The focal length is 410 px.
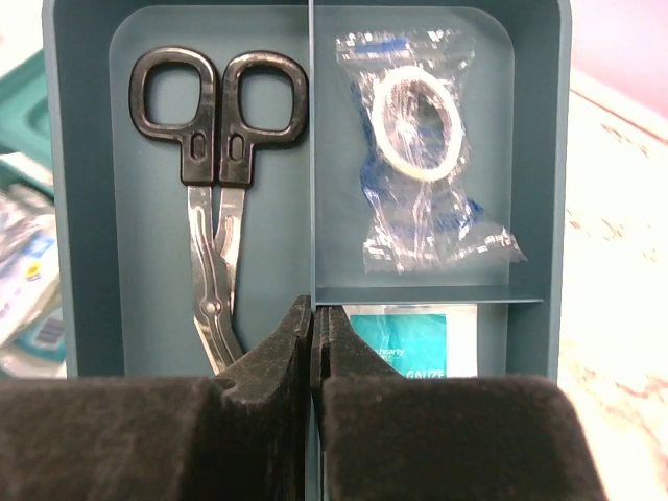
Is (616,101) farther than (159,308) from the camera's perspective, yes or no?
Yes

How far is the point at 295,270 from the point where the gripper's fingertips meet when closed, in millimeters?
14

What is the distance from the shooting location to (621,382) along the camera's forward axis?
0.366 meters

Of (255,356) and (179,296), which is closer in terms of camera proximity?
(255,356)

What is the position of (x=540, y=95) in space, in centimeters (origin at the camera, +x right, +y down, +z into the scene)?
(6.6, -5.1, 13.2)

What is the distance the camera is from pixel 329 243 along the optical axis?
147 mm

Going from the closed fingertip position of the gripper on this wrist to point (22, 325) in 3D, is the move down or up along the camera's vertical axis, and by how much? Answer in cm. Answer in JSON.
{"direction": "down", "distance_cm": 3.4}

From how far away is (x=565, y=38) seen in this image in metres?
0.121

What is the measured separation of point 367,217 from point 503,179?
0.169ft

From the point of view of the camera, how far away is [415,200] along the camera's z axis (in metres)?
0.145

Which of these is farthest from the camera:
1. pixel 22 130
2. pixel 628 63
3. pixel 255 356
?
pixel 628 63

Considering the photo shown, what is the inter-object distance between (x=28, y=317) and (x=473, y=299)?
31.3cm

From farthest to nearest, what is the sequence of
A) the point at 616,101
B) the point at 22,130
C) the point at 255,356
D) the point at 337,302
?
the point at 616,101, the point at 22,130, the point at 337,302, the point at 255,356

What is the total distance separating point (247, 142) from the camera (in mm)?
144

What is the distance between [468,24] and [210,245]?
0.393 feet

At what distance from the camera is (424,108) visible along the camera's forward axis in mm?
141

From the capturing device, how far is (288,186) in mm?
149

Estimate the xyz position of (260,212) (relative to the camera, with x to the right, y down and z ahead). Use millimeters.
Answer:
(-27, -15, 149)

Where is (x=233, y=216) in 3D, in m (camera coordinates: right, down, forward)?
(-0.037, -0.013, 0.148)

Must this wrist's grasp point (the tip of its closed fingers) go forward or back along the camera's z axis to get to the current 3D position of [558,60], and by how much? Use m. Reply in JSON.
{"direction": "back", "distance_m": 0.027}

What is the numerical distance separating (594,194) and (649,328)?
0.135 meters

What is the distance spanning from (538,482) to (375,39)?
143mm

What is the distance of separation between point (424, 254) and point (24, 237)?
0.986ft

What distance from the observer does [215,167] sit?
0.145 metres

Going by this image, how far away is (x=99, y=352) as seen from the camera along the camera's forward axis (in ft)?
0.453

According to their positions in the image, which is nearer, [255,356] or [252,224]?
[255,356]

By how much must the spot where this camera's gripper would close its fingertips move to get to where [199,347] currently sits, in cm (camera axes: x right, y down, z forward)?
(-4.5, 1.8, 0.7)
